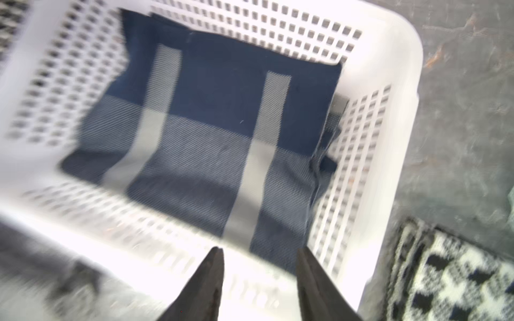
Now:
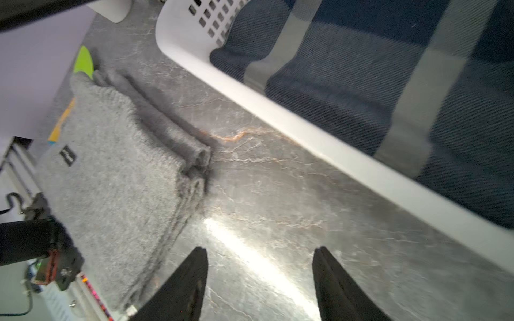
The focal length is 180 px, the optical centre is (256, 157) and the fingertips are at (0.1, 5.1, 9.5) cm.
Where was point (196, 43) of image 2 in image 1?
[35, 161]
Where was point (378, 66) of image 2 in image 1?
[225, 154]
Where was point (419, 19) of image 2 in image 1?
[245, 116]
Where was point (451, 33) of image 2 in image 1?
[265, 127]
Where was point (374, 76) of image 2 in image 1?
[222, 162]
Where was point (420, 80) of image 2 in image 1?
[252, 164]
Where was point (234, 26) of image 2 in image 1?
[87, 124]
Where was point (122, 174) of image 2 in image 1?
out of view
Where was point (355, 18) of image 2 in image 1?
[201, 113]
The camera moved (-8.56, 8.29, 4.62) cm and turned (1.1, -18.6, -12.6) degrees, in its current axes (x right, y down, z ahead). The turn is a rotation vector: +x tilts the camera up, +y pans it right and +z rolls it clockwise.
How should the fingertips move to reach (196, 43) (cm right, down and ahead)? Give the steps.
Match in image 1: (35, 161)
Lens distortion: small, but non-square pixels can throw off triangulation
Depth by eye ≈ 18.6 cm
Right of the camera ≈ -6.2 cm
Down from the camera ≈ -11.0 cm
Offset = (right, down, depth) − fingertips = (-6.2, -11.0, 18.6) − (0.1, 5.1, 9.5) = (-6.3, -16.1, 9.1) cm
Between the fingers? no
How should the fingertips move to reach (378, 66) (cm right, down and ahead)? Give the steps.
Match in image 1: (225, 154)
Lens distortion: small
Corrected for the turn = (225, 154) rotated by (-1.1, 18.6, 12.6) degrees = (285, 157)
Shift in x = 285 − 378 = -93 px
Pixels from centre = 285 − 256 = 29 px
Depth = (focal length × move right − pixels from centre × move ahead) / shift = (180 × (-8.56) − 29 × 4.62) / (-93) = (-1540.8 − 133.98) / (-93) = -1674.78 / (-93) = 18.0 cm
Right of the camera ≈ 12.2 cm
Down from the camera ≈ -8.5 cm
Offset = (right, down, depth) − fingertips = (12.2, -8.5, 18.0) − (0.1, 5.1, 9.5) = (12.1, -13.6, 8.5) cm
Between the fingers? no
